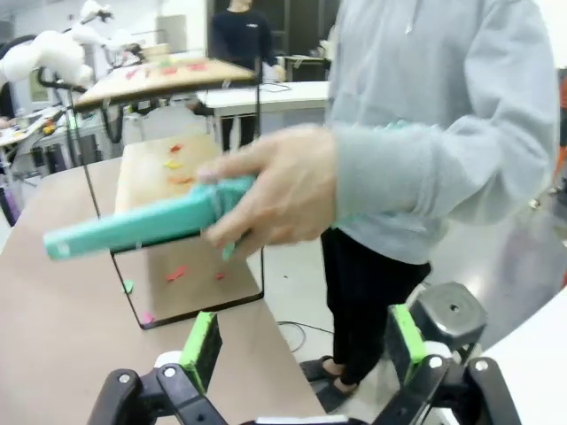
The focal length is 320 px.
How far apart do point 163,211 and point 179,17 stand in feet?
19.653

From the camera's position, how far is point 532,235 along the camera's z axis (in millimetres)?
2126

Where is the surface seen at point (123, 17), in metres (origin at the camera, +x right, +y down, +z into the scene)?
(-2.779, -3.552, 4.327)

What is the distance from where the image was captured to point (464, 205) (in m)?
0.280

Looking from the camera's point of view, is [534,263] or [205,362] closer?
[205,362]

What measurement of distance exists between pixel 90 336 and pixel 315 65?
6476 mm

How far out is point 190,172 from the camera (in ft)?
1.796

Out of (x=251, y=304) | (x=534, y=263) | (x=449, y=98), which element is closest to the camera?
(x=449, y=98)

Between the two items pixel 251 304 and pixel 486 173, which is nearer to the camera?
pixel 486 173

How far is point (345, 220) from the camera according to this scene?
0.654 m

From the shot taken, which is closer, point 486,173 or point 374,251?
point 486,173

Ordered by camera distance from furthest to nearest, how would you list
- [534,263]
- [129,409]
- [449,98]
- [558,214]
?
[558,214], [534,263], [449,98], [129,409]

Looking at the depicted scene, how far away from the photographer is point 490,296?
1.629m

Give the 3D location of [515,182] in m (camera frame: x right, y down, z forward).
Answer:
(0.241, -0.038, 0.267)

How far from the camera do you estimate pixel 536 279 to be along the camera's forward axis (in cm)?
171.0

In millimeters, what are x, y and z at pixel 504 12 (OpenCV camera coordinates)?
(269, -250, 258)

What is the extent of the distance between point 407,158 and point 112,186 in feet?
2.812

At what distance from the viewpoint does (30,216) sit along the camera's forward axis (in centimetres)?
72.1

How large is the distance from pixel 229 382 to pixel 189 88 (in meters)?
0.365

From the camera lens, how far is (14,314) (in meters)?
0.440

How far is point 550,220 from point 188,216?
11.085ft

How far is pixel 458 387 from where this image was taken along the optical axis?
0.080 m

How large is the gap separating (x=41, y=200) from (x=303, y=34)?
6.138 m
